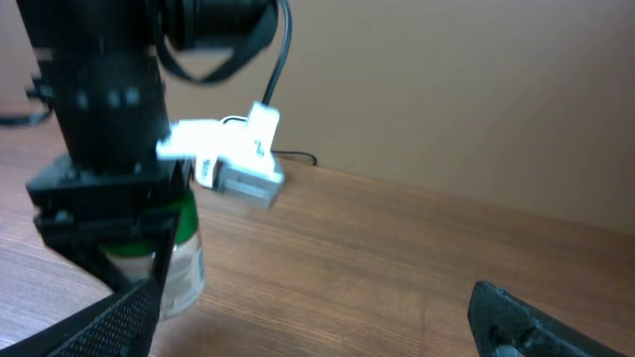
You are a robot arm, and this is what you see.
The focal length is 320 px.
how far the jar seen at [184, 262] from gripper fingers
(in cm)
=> 15.1
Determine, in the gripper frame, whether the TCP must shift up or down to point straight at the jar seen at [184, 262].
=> down
